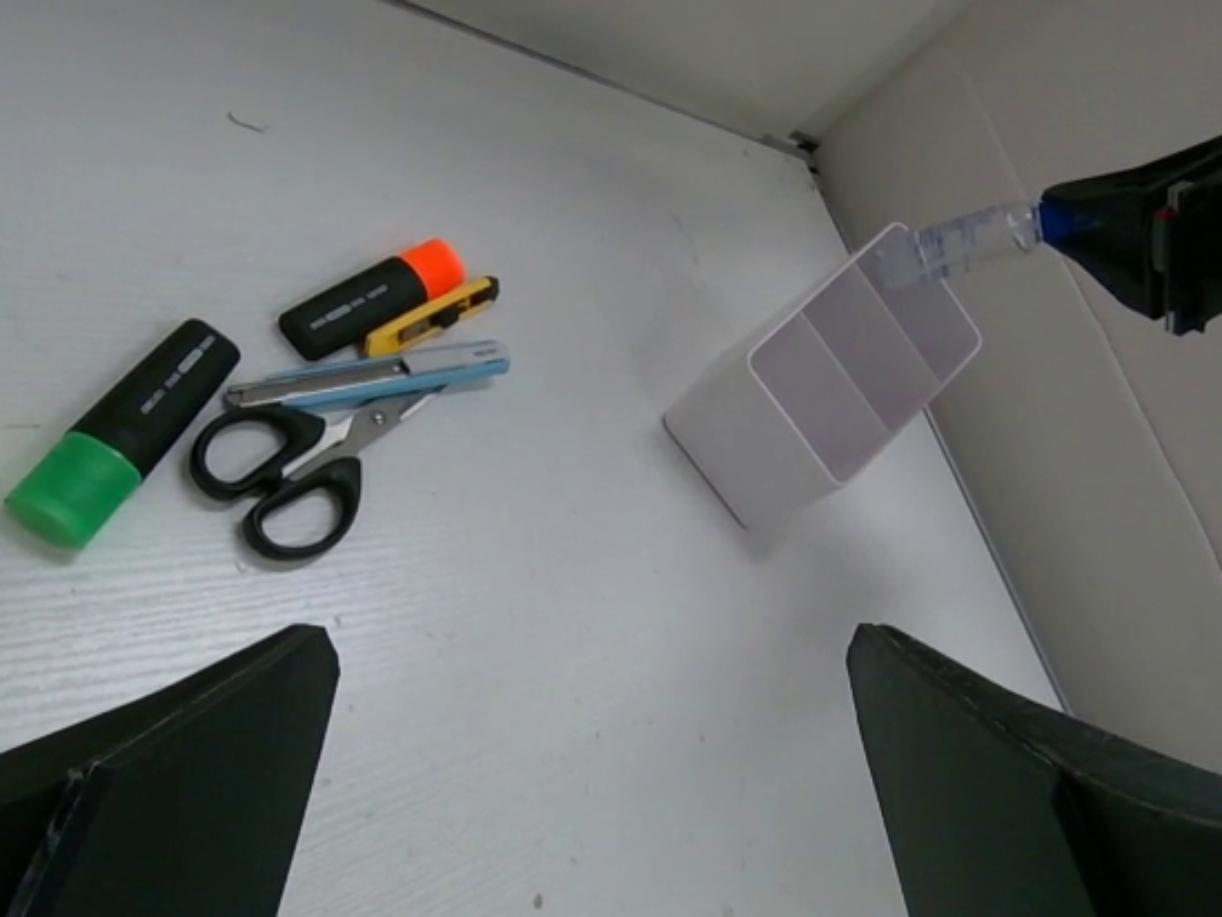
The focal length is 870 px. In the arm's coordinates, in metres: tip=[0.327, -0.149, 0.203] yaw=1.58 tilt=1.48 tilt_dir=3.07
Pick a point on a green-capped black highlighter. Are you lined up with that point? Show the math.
Green-capped black highlighter: at (123, 430)
Going straight down, the gripper lands at: (223, 850)
Error right in the picture ≈ -0.070 m
Error up in the picture ≈ 0.125 m
Picture right, in the arm's axes = (cos(yaw), sin(yaw)) = (cos(1.58), sin(1.58)) = (-0.009, 1.000)
Picture up, in the arm's axes = (-sin(yaw), cos(yaw)) = (-1.000, -0.009)
Move = error right * picture right + error up * picture up = -0.070 * (-0.009, 1.000) + 0.125 * (-1.000, -0.009) = (-0.124, -0.071) m
New position = tip + move = (0.327, -0.149) + (-0.124, -0.071) = (0.203, -0.220) m
Distance to move = sqrt((-0.124)^2 + (-0.071)^2) = 0.143 m
Lined up (within 0.02 m)? 0.143 >= 0.02, so no
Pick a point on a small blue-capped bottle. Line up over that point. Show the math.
Small blue-capped bottle: at (971, 237)
Going straight down, the gripper lands at: (223, 850)
Error right in the picture ≈ 0.281 m
Error up in the picture ≈ 0.348 m
Picture right, in the arm's axes = (cos(yaw), sin(yaw)) = (cos(1.58), sin(1.58)) = (-0.009, 1.000)
Picture up, in the arm's axes = (-sin(yaw), cos(yaw)) = (-1.000, -0.009)
Move = error right * picture right + error up * picture up = 0.281 * (-0.009, 1.000) + 0.348 * (-1.000, -0.009) = (-0.351, 0.278) m
New position = tip + move = (0.327, -0.149) + (-0.351, 0.278) = (-0.024, 0.129) m
Distance to move = sqrt((-0.351)^2 + 0.278^2) = 0.448 m
Lined up before the move (within 0.02 m)? 0.448 >= 0.02, so no
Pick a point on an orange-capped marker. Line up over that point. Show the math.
Orange-capped marker: at (368, 299)
Going straight down, the gripper lands at: (223, 850)
Error right in the picture ≈ 0.001 m
Error up in the picture ≈ 0.236 m
Picture right, in the arm's axes = (cos(yaw), sin(yaw)) = (cos(1.58), sin(1.58)) = (-0.009, 1.000)
Picture up, in the arm's axes = (-sin(yaw), cos(yaw)) = (-1.000, -0.009)
Move = error right * picture right + error up * picture up = 0.001 * (-0.009, 1.000) + 0.236 * (-1.000, -0.009) = (-0.236, -0.001) m
New position = tip + move = (0.327, -0.149) + (-0.236, -0.001) = (0.091, -0.150) m
Distance to move = sqrt((-0.236)^2 + (-0.001)^2) = 0.236 m
Lined up before the move (within 0.02 m)? 0.236 >= 0.02, so no
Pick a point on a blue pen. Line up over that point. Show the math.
Blue pen: at (381, 379)
Going straight down, the gripper lands at: (223, 850)
Error right in the picture ≈ 0.016 m
Error up in the picture ≈ 0.201 m
Picture right, in the arm's axes = (cos(yaw), sin(yaw)) = (cos(1.58), sin(1.58)) = (-0.009, 1.000)
Picture up, in the arm's axes = (-sin(yaw), cos(yaw)) = (-1.000, -0.009)
Move = error right * picture right + error up * picture up = 0.016 * (-0.009, 1.000) + 0.201 * (-1.000, -0.009) = (-0.201, 0.014) m
New position = tip + move = (0.327, -0.149) + (-0.201, 0.014) = (0.126, -0.135) m
Distance to move = sqrt((-0.201)^2 + 0.014^2) = 0.201 m
Lined up before the move (within 0.02 m)? 0.201 >= 0.02, so no
